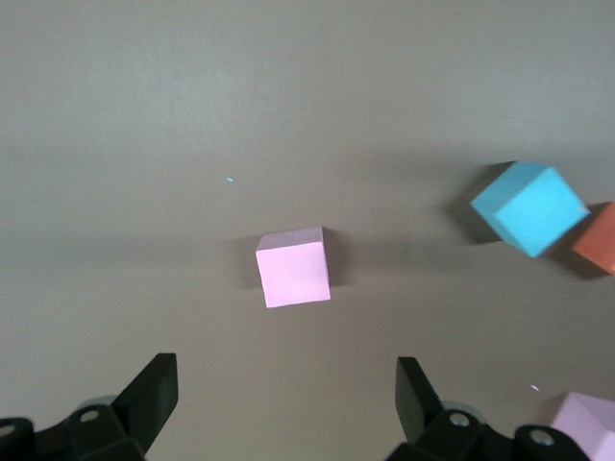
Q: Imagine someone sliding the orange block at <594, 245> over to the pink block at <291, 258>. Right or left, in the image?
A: left
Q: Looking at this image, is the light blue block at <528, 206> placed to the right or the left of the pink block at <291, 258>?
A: right
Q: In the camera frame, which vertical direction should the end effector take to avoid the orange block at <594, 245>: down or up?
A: down
